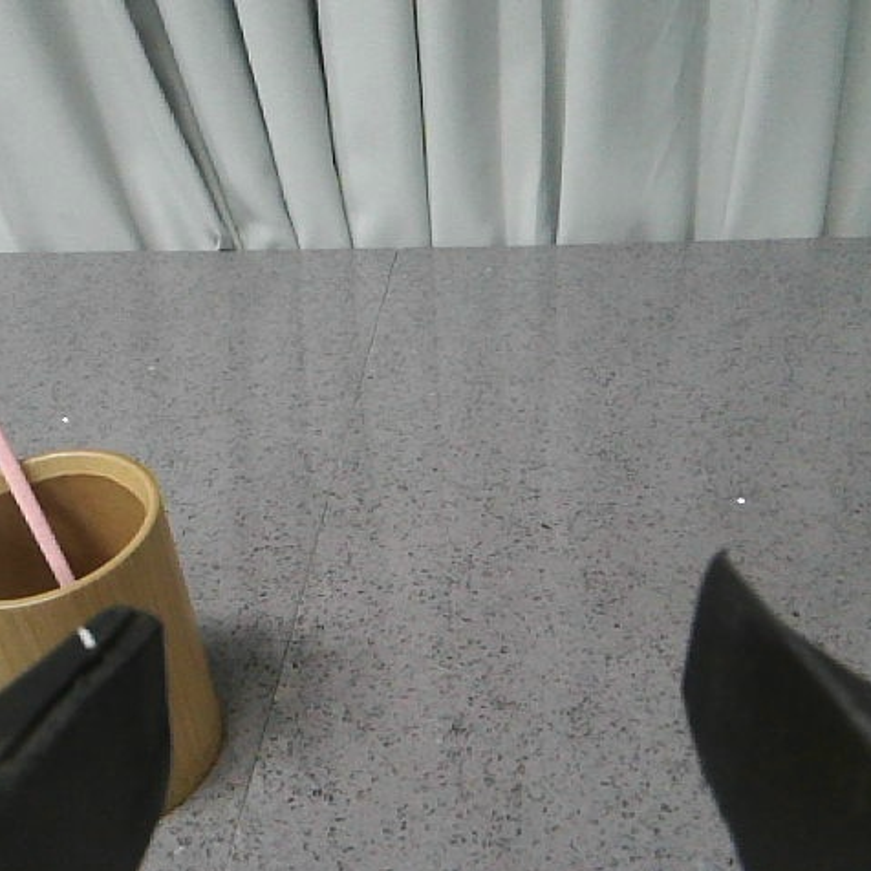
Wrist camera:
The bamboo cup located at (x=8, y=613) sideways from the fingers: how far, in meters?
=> 0.127 to the left
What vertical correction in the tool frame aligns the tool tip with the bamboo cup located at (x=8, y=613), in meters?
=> 0.085 down
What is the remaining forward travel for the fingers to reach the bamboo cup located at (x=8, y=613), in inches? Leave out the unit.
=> 5.7
